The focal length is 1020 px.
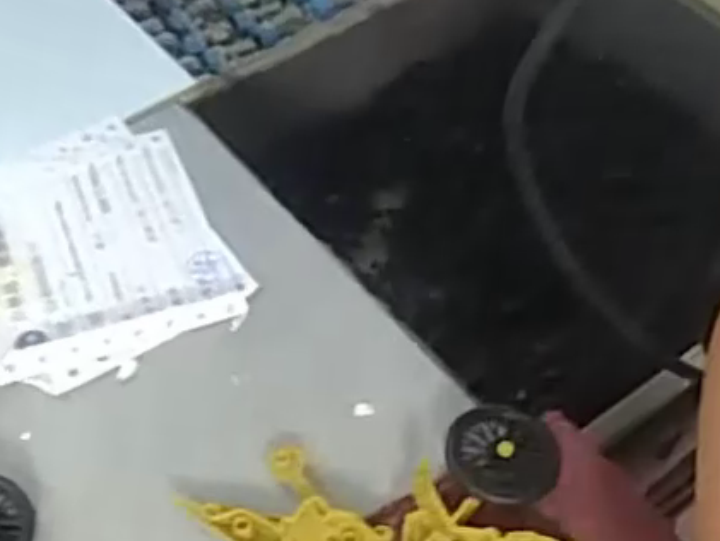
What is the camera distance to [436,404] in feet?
1.26

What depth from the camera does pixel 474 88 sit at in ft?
2.70

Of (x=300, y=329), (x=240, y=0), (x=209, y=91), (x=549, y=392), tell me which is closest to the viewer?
(x=300, y=329)

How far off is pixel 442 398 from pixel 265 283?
0.09 metres

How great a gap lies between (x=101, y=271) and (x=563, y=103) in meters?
0.49

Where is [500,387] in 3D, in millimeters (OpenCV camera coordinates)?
(84, 72, 637)

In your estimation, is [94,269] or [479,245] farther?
[479,245]

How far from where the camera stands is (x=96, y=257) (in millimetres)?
424

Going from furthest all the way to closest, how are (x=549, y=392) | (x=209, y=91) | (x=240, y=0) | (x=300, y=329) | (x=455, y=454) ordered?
(x=240, y=0)
(x=209, y=91)
(x=549, y=392)
(x=300, y=329)
(x=455, y=454)

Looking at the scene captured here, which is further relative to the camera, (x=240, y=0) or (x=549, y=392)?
(x=240, y=0)

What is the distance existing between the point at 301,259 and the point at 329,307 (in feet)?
0.09

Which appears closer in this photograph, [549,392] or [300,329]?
[300,329]

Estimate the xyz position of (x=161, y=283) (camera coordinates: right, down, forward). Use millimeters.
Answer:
(-81, 5, 413)

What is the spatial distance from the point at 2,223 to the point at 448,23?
1.571ft

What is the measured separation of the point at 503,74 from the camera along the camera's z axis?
0.83 m

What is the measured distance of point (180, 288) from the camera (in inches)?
16.18

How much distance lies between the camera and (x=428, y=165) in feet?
2.57

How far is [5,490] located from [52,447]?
0.03 metres

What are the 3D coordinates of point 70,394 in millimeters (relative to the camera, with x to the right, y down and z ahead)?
(-110, 47, 376)

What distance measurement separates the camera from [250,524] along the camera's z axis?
33.8cm

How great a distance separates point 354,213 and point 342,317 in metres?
0.36

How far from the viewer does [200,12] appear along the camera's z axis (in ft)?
3.66

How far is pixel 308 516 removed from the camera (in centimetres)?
33.8
